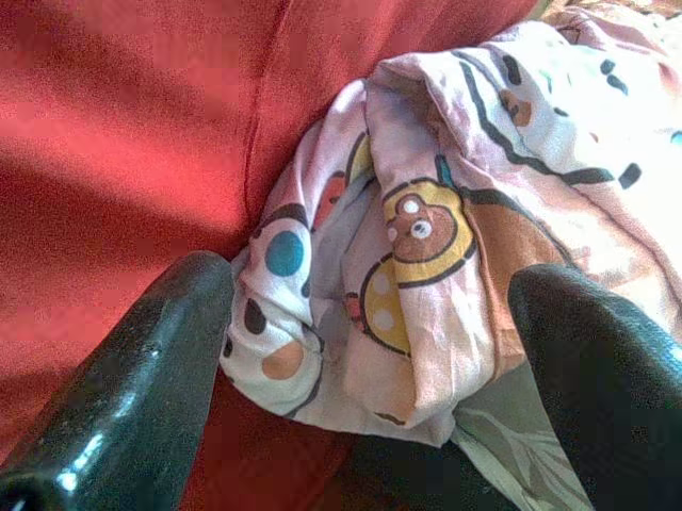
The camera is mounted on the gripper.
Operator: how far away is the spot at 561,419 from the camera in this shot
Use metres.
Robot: 0.082 m
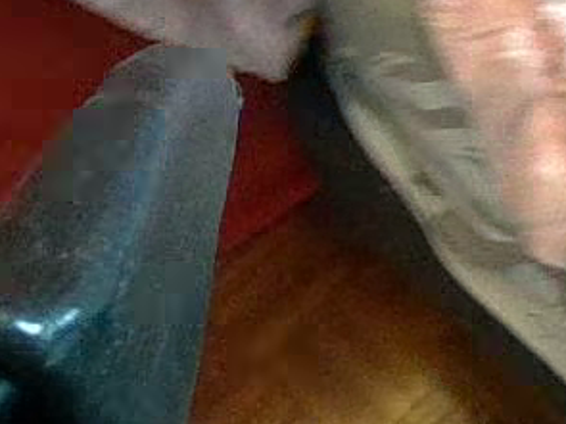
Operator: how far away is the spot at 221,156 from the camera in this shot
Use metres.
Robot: 0.090 m
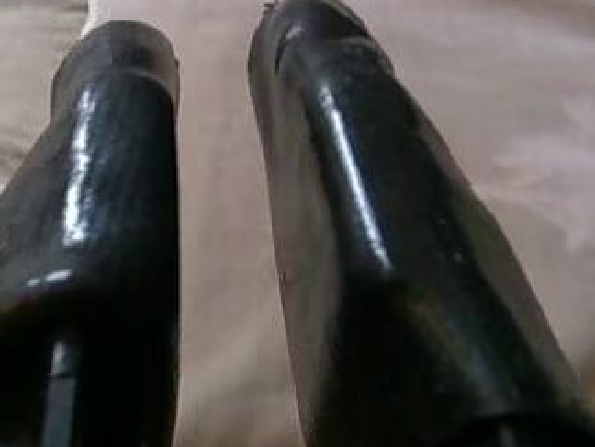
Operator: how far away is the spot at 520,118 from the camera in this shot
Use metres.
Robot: 0.259 m
